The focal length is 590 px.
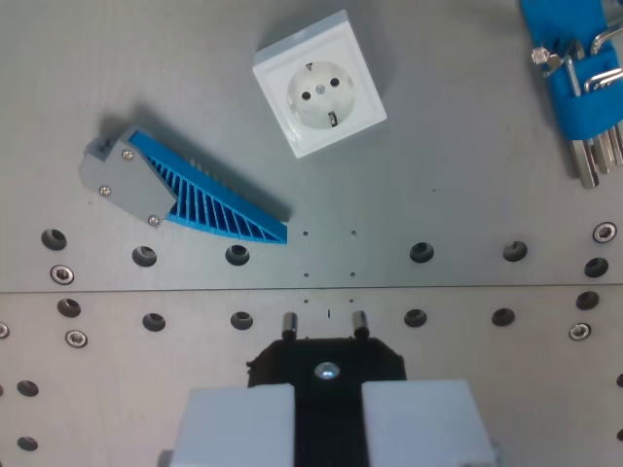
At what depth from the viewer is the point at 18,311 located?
1.555ft

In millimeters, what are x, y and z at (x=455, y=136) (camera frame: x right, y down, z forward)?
(97, -71, 409)

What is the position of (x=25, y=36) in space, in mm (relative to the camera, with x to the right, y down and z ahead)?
(-183, -128, 376)

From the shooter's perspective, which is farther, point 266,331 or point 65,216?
point 266,331

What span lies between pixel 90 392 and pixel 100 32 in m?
0.304

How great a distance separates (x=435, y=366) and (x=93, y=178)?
31.3 centimetres

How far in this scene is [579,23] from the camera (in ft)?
1.197

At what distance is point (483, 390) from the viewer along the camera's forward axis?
51.9 cm

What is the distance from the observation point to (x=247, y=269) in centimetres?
45.6

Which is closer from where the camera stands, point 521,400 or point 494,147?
point 494,147

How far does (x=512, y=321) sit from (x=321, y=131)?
0.796 ft

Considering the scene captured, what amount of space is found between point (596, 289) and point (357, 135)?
0.232m

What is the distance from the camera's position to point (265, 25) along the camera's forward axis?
37.3 cm

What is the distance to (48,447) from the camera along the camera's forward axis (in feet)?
1.793

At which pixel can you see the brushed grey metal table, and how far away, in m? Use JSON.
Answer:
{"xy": [457, 185], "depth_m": 0.426}

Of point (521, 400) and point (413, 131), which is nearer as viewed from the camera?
point (413, 131)

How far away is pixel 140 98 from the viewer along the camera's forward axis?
0.394 metres

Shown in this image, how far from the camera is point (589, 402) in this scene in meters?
0.527
